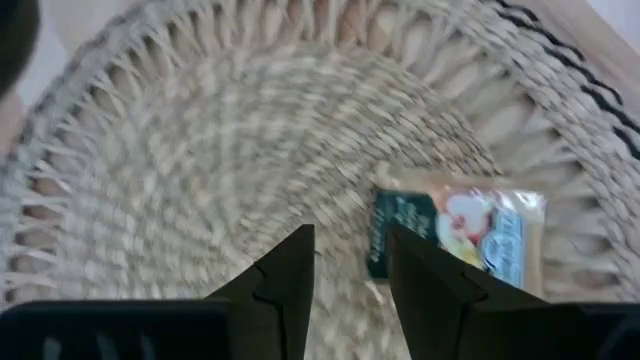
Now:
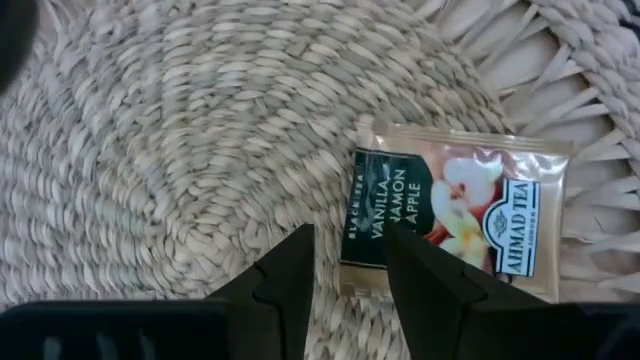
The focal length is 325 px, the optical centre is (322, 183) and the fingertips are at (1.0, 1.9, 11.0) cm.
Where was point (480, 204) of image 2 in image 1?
[476, 232]
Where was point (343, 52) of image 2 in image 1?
[364, 112]
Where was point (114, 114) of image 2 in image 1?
[180, 160]
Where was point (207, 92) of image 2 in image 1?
[255, 143]
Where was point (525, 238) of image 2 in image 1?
[514, 260]
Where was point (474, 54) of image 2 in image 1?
[468, 113]
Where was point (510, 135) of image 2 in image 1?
[499, 177]
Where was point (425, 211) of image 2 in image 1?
[432, 238]
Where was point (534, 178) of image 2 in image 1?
[519, 211]
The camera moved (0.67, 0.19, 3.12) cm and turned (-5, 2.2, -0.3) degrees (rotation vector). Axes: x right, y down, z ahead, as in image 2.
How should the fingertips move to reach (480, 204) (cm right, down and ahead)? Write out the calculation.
Match in image 1: (476, 232)
Lens distortion: small
With the camera's turn undone = (476, 232) rotated by (5, -2.2, 0.3) degrees = (459, 203)
Parallax in x = 459 - 480 = -21 px
Pixels from centre = 459 - 322 = 137 px
Depth = (focal length * move right - pixels from centre * move ahead) / parallax = (325 * 0.67 - 137 * 3.12) / (-21) = (217.75 - 427.44) / (-21) = -209.69 / (-21) = 10.0 cm
Right of the camera = (x - centre x) * depth / focal length = (480 - 322) * 10.0 / 325 = 4.9 cm
Down from the camera = (y - centre y) * depth / focal length = (204 - 183) * 10.0 / 325 = 0.6 cm
Offset = (right, down, depth) - fingertips = (4.9, 0.6, 10.0) - (1.0, 1.9, 11.0) = (3.9, -1.3, -1.0) cm
Between the fingers? maybe
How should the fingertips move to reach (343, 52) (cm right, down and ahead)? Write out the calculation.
Match in image 1: (364, 112)
Lens distortion: small
With the camera's turn undone = (364, 112) rotated by (5, -2.2, 0.3) degrees = (353, 82)
Parallax in y = 82 - 52 = 30 px
Pixels from centre = 82 - 183 = -101 px
Depth = (focal length * move down - pixels from centre * move ahead) / parallax = (325 * 0.19 - (-101) * 3.12) / 30 = (61.75 - (-315.12)) / 30 = 376.87 / 30 = 12.6 cm
Right of the camera = (x - centre x) * depth / focal length = (343 - 322) * 12.6 / 325 = 0.8 cm
Down from the camera = (y - centre y) * depth / focal length = (52 - 183) * 12.6 / 325 = -5.1 cm
Offset = (right, down, depth) - fingertips = (0.8, -5.1, 12.6) - (1.0, 1.9, 11.0) = (-0.2, -7.0, 1.6) cm
Between the fingers? no
